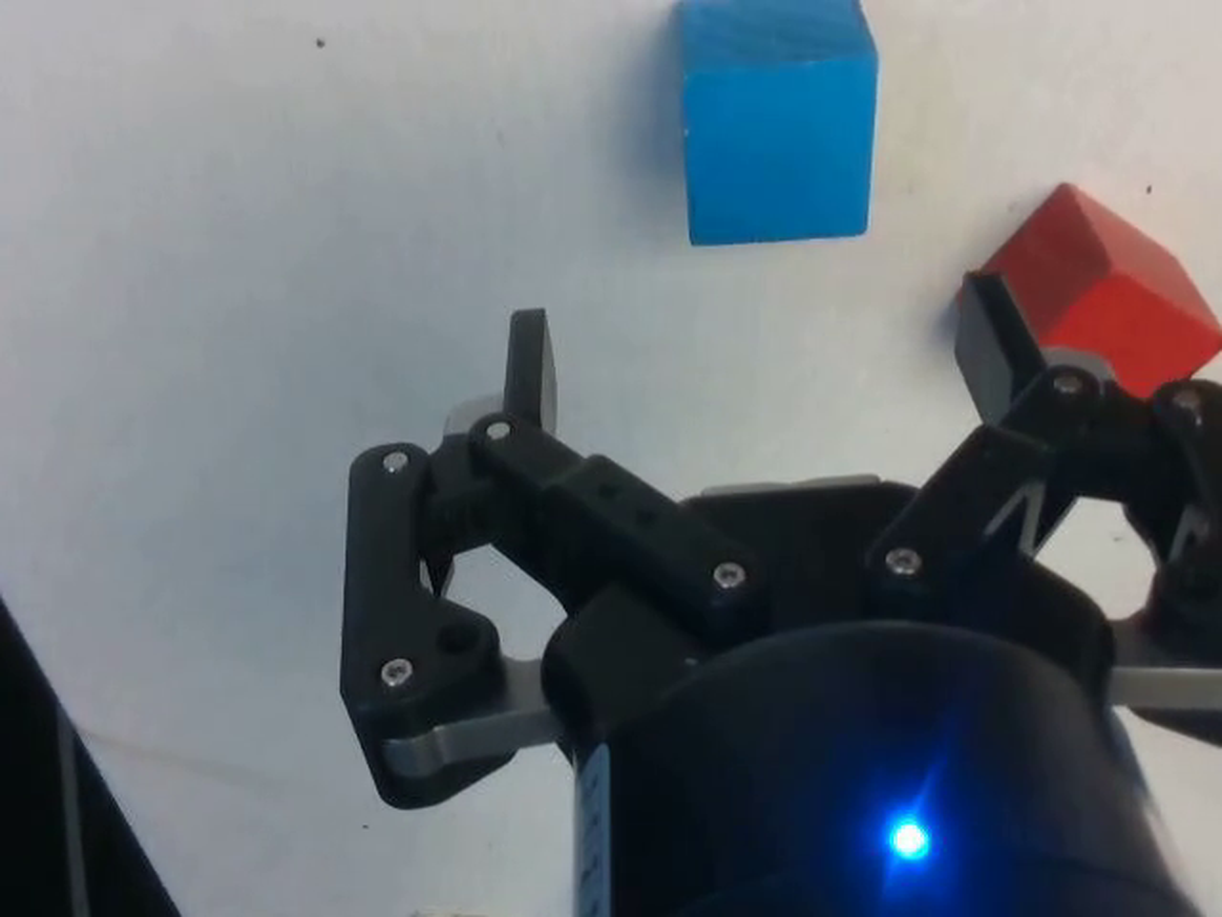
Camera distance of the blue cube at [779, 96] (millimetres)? 290 mm
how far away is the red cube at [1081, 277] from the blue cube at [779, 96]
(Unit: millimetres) 108 mm
